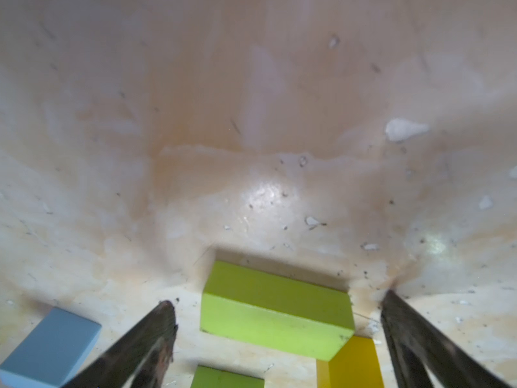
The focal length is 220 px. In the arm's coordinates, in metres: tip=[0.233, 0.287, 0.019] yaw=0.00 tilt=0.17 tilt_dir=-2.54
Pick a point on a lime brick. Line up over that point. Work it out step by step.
Lime brick: at (275, 312)
Spot straight below the gripper: (281, 311)
Error right in the picture ~ -0.001 m
Error up in the picture ~ 0.013 m
Picture right, in the arm's axes = (cos(yaw), sin(yaw)) = (cos(0.00), sin(0.00)) = (1.000, 0.000)
Picture up, in the arm's axes = (-sin(yaw), cos(yaw)) = (0.000, 1.000)
Move = error right * picture right + error up * picture up = -0.001 * (1.000, 0.000) + 0.013 * (0.000, 1.000) = (-0.001, 0.013) m
New position = tip + move = (0.233, 0.287) + (-0.001, 0.013) = (0.232, 0.300) m
Length of the move = sqrt((-0.001)**2 + 0.013**2) = 0.013 m
Lined up before moving (within 0.02 m)? 0.013 < 0.02, so yes
